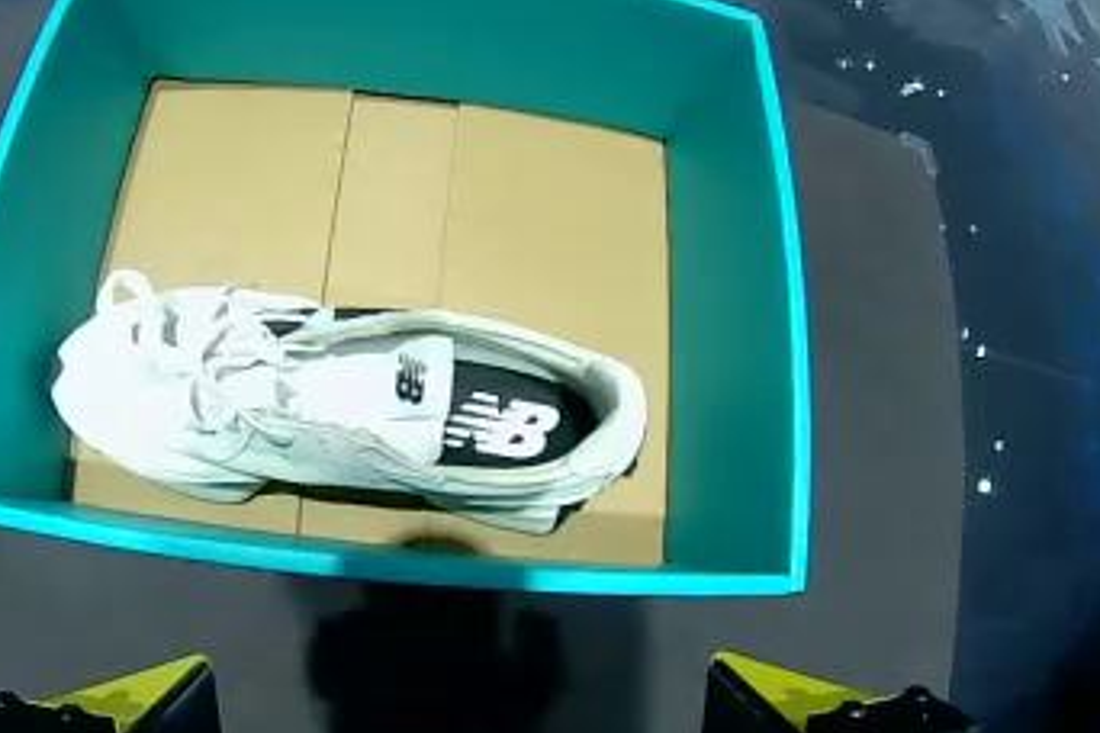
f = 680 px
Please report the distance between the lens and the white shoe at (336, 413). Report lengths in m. 0.279
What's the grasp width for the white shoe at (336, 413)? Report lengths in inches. 3.0
